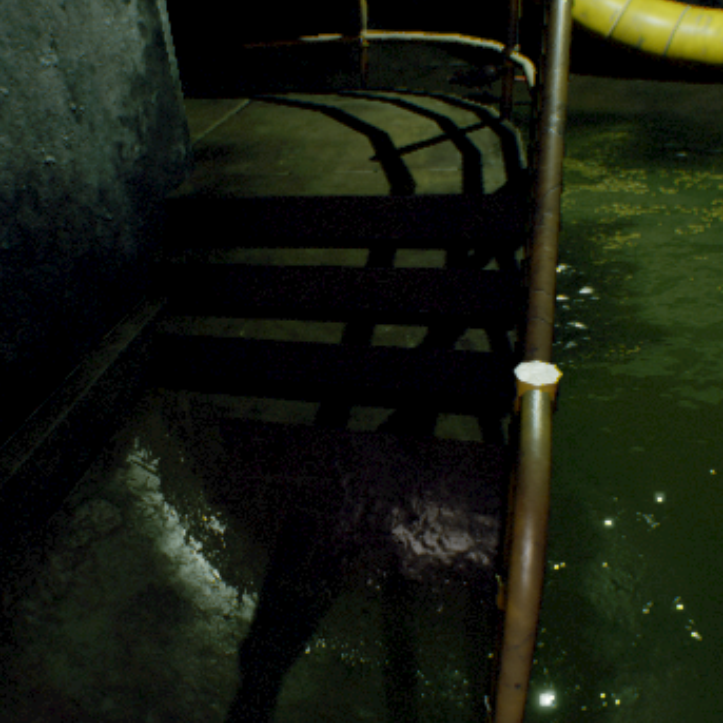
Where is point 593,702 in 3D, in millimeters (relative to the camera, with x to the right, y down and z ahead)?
(626, 946, 1926)

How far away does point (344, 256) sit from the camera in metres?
2.52

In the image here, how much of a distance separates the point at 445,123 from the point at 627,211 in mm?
2006

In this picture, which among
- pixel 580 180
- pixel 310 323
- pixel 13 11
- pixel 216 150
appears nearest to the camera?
pixel 13 11

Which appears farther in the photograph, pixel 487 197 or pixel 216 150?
pixel 216 150

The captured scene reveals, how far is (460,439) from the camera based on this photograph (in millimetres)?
2135

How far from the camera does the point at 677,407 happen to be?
9.85 feet

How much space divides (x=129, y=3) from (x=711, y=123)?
4.59m

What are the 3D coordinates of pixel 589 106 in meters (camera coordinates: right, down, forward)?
(1.85, -2.13, 6.05)

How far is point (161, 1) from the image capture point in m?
2.59

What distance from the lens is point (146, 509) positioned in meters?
2.04

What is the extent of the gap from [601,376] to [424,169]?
49.7 inches

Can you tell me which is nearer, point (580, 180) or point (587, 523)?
point (587, 523)

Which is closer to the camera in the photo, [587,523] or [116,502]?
[116,502]

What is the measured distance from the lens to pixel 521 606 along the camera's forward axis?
959 millimetres

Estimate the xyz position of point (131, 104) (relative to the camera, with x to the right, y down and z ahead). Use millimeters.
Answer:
(-853, -942, 2421)

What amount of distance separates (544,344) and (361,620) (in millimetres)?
1136

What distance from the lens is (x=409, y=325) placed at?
2399 millimetres

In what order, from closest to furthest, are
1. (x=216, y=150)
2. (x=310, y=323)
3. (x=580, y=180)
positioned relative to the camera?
(x=310, y=323) → (x=216, y=150) → (x=580, y=180)

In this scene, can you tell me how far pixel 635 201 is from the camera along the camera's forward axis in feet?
16.1

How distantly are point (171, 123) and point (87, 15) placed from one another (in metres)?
0.62

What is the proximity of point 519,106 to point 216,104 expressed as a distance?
10.6 ft

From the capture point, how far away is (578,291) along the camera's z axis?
3889mm
